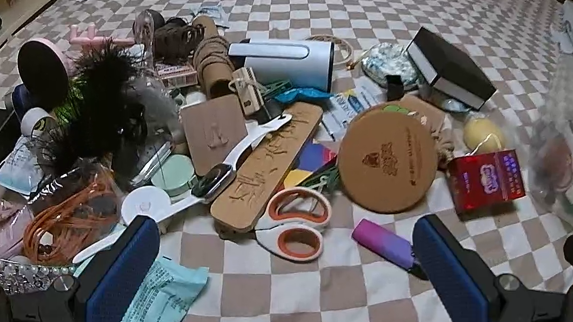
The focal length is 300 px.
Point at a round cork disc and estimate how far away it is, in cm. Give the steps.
Position in the image: (386, 158)
Edge pixels: (387, 111), (387, 213)
Apparent size = 213 - 111 = 102 px
Real size ≈ 9.6 cm
Distance = focal length · real size / apparent size = 300 · 9.6 / 102 = 28.2 cm
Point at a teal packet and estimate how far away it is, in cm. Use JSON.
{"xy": [147, 310], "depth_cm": 17.7}
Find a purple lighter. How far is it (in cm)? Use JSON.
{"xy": [386, 246], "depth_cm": 23.5}
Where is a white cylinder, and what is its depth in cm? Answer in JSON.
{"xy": [283, 61], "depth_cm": 37.0}
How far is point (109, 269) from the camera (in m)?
0.075
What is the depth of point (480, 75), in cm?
35.9
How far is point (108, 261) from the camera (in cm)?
7.8
